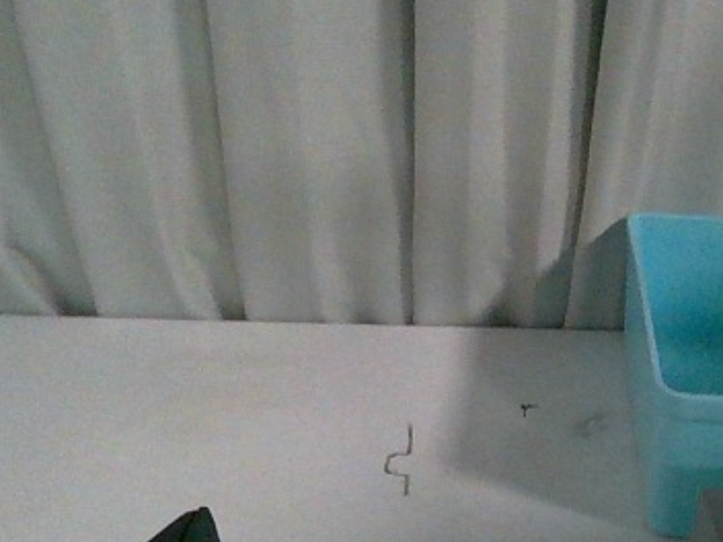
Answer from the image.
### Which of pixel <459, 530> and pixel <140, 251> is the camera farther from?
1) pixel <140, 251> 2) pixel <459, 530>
1)

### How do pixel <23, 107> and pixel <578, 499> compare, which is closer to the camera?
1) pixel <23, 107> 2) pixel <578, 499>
2)

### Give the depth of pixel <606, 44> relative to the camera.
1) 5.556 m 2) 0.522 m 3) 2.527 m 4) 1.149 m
2)

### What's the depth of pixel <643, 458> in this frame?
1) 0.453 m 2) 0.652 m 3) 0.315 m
1)

